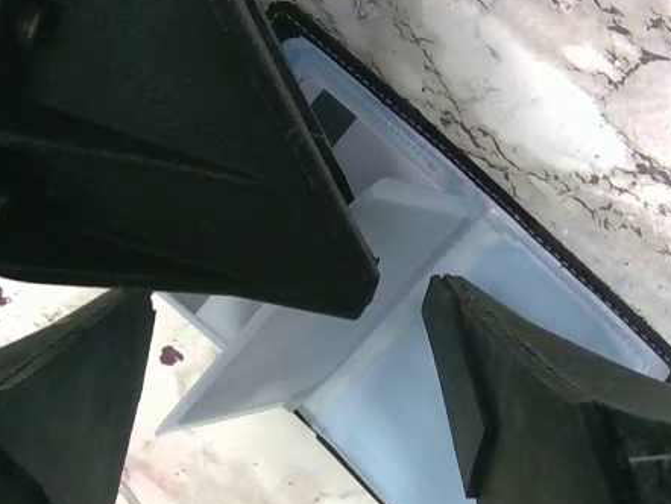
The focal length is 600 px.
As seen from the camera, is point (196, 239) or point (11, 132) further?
point (196, 239)

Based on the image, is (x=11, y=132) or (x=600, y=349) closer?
(x=11, y=132)

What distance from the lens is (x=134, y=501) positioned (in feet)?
0.799

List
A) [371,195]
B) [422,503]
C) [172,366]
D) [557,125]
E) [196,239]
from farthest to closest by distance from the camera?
[172,366] → [422,503] → [557,125] → [371,195] → [196,239]

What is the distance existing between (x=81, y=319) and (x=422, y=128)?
109 mm

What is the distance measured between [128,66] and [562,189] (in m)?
0.127

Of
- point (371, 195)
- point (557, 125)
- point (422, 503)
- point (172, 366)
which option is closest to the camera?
point (371, 195)

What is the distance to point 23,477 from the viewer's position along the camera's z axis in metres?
0.086

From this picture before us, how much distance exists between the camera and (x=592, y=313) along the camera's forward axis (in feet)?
0.559

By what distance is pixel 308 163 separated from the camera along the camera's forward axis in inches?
4.15

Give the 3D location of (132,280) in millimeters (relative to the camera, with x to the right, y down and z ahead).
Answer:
(-36, 5, 105)

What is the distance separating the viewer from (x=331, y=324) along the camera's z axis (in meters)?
0.171

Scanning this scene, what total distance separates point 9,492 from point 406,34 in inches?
5.82

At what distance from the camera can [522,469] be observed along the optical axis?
94mm

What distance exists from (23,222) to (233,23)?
5.0 centimetres

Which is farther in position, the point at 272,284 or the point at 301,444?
the point at 301,444

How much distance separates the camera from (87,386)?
0.354 ft

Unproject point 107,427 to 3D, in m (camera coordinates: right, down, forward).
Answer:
(-0.045, 0.034, 0.118)

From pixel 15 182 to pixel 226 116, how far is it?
0.123 feet

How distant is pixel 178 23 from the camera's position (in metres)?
0.089

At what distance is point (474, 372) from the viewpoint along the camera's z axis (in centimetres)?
12.1

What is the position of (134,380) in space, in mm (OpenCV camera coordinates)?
(-45, 29, 135)

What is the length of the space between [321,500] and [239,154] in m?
0.159
